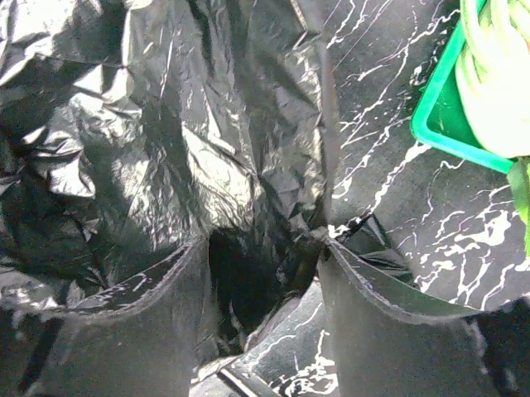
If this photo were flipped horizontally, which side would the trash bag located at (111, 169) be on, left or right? right
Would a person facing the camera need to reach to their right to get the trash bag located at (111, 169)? yes
